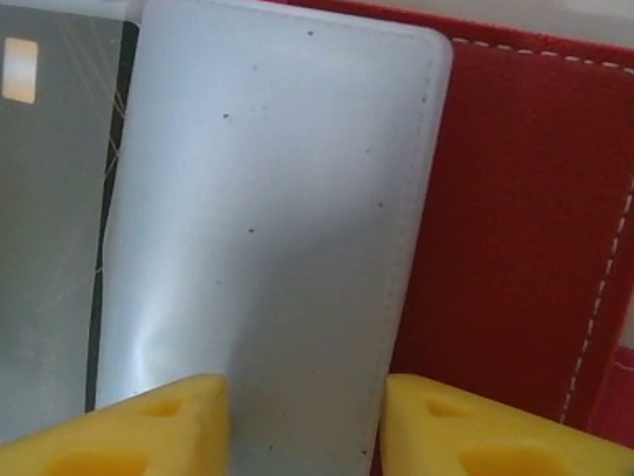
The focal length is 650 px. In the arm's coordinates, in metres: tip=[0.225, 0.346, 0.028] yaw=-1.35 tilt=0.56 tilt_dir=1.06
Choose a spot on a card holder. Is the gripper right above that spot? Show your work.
Card holder: at (279, 144)
Where the gripper would land: (307, 403)
Offset right in the image ~ -0.004 m
Offset up in the image ~ 0.038 m
Image right, in the arm's axes = (cos(yaw), sin(yaw)) = (cos(-1.35), sin(-1.35)) = (0.219, -0.976)
Image up, in the arm's axes = (-sin(yaw), cos(yaw)) = (0.976, 0.219)
Move = offset right * image right + offset up * image up = -0.004 * (0.219, -0.976) + 0.038 * (0.976, 0.219) = (0.036, 0.012) m
Goal = tip + move = (0.225, 0.346) + (0.036, 0.012) = (0.261, 0.358) m
Distance to move = sqrt(0.036**2 + 0.012**2) = 0.038 m
Lined up (within 0.02 m)? 0.038 >= 0.02, so no
